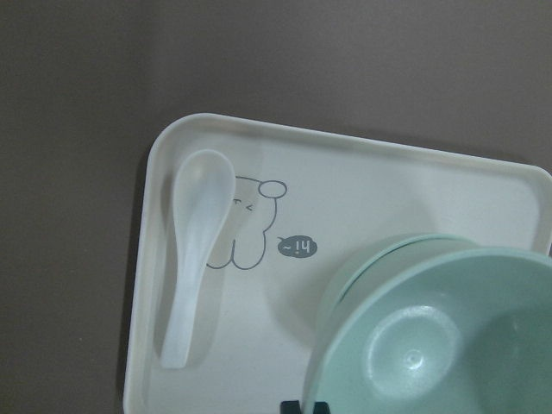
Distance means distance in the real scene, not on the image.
The Euclidean distance from pixel [147, 300] to pixel [475, 102] measures 27.0cm.
Pixel [130, 247] appears at a camera distance of 25.6cm.
Pixel [116, 156] lies at a distance from pixel [316, 253] of about 14.7cm.
